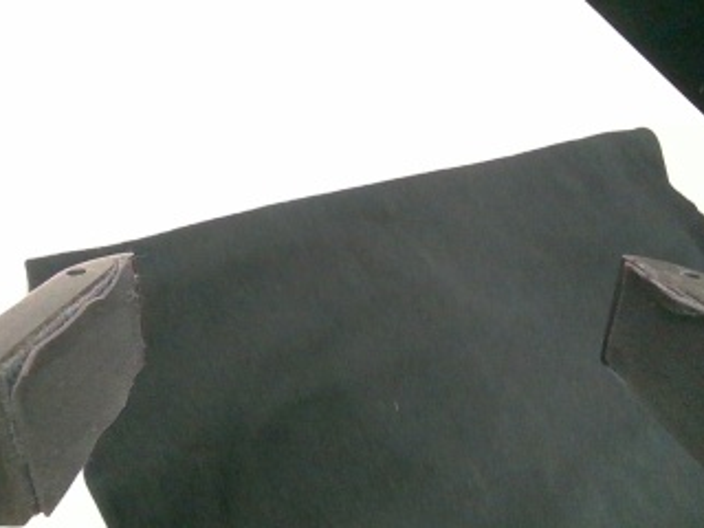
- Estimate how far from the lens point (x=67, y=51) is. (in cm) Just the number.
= 21.4
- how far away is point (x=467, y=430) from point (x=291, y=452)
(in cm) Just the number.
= 7.0
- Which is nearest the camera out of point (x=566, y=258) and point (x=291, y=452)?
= point (x=291, y=452)
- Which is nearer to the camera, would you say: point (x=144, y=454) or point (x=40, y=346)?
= point (x=40, y=346)
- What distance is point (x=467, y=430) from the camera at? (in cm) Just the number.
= 18.4
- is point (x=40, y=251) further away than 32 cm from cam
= No.
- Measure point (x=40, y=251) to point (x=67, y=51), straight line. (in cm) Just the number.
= 10.8
